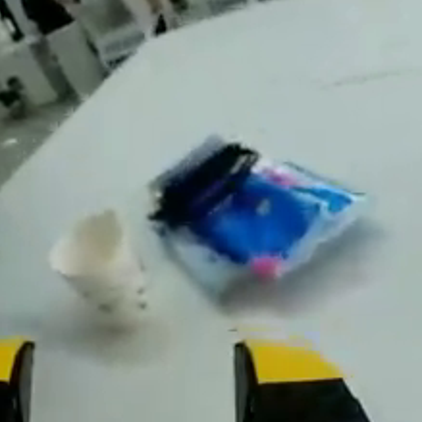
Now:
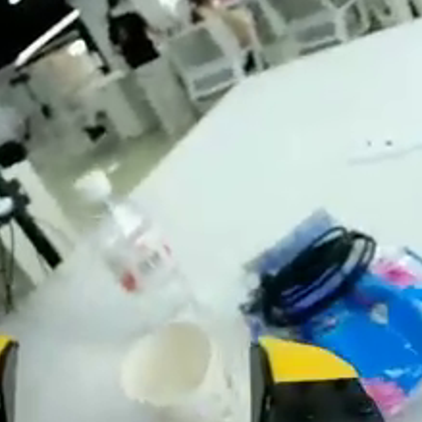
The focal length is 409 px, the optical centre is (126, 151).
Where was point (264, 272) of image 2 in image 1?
[166, 186]
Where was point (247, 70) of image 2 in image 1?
[158, 32]
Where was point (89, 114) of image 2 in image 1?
[1, 80]
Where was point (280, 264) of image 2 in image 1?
[180, 179]
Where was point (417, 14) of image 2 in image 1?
out of view
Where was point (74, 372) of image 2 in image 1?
[4, 289]
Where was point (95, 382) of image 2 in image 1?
[24, 294]
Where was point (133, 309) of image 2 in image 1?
[53, 231]
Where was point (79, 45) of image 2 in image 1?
out of view
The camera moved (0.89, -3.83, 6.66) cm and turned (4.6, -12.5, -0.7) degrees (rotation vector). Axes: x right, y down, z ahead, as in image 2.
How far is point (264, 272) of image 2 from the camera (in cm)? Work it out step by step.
Match in image 1: (166, 186)
Lens distortion: too large to triangulate
Estimated depth ≈ 36.2 cm
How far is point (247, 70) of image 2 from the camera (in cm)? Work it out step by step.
Match in image 1: (158, 32)
Lens distortion: too large to triangulate
Estimated depth ≈ 288.8 cm
